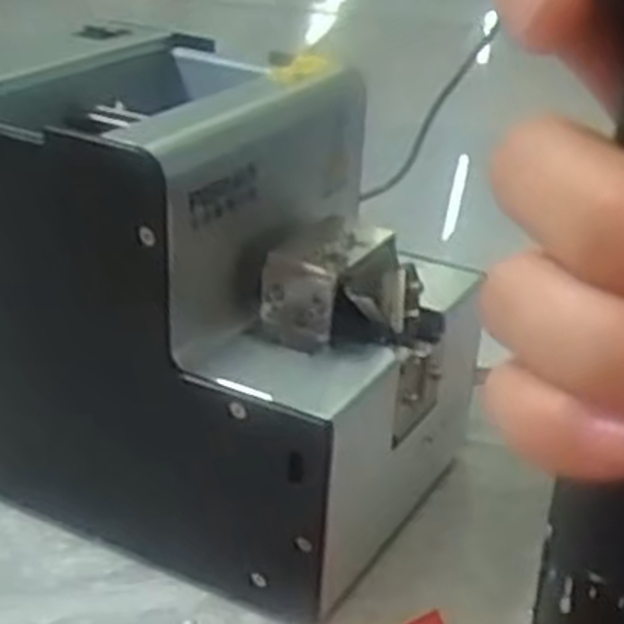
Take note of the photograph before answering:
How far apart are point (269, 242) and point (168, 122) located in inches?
2.10

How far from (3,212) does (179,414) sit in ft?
0.273

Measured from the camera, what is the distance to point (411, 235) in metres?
0.537

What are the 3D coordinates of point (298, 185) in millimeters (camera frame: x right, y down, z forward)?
(-4, -43, 363)

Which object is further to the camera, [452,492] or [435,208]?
[435,208]

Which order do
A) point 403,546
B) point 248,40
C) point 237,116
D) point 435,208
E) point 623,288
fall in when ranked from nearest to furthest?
point 623,288, point 237,116, point 403,546, point 435,208, point 248,40

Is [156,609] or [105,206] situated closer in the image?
[105,206]

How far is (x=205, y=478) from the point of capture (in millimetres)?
346

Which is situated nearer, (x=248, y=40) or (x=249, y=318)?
(x=249, y=318)

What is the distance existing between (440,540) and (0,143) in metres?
0.201

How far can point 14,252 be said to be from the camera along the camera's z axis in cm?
32.8

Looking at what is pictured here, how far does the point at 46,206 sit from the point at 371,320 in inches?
4.18

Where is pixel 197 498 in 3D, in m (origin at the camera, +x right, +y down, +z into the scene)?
(-0.038, 0.063, 0.346)

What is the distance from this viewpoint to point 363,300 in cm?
32.7

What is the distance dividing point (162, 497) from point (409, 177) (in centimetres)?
23.8

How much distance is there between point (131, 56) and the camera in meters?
0.402

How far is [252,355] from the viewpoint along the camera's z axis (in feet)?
1.050

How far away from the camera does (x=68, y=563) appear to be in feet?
1.154

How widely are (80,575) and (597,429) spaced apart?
240 mm

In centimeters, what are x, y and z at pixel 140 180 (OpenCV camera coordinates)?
(-4.6, -3.5, 28.6)

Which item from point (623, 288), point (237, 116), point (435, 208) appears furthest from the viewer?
point (435, 208)

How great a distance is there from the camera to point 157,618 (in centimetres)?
32.9

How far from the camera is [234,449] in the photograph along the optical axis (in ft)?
1.133
